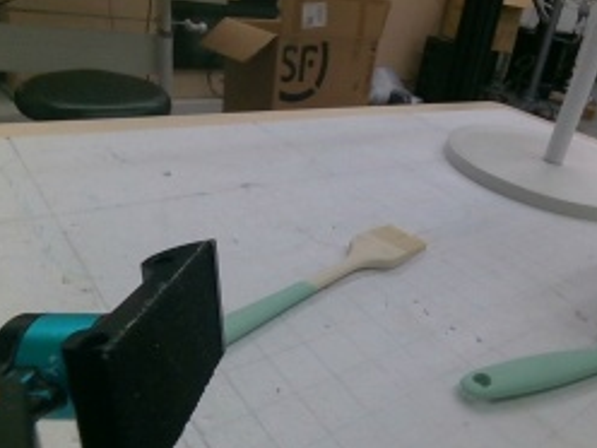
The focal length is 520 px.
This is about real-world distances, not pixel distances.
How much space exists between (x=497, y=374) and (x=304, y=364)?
83 millimetres

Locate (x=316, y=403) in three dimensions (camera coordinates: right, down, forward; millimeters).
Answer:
(8, 71, 203)

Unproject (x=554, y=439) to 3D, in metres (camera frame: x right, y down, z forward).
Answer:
(0.103, 0.086, 0.194)

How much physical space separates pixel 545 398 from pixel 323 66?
179.7cm

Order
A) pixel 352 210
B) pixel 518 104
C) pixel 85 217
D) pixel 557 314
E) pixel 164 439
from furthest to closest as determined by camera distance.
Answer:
pixel 518 104
pixel 352 210
pixel 85 217
pixel 557 314
pixel 164 439

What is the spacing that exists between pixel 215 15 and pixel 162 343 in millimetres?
2100

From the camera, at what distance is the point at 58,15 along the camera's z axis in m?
2.015

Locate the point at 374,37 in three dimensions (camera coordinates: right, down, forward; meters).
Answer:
(0.296, -0.715, 2.007)

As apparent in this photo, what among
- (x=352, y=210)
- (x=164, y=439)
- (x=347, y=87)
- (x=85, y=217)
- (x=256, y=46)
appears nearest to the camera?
(x=164, y=439)

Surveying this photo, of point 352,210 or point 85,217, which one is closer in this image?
point 85,217

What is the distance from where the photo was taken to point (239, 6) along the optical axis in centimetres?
269.2

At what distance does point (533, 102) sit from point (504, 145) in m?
3.104

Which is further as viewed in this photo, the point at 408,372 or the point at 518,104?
the point at 518,104

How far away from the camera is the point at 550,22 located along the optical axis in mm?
3107

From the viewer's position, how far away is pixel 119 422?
67 millimetres

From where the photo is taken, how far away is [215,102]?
276.6cm

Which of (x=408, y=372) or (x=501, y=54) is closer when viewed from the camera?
(x=408, y=372)

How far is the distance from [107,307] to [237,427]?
9.1 centimetres

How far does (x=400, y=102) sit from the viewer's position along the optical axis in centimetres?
257.9

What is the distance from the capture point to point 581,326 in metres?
0.264

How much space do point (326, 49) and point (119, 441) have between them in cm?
192.3

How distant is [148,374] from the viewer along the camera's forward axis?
0.245 ft

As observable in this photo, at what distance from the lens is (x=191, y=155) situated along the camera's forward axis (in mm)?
417
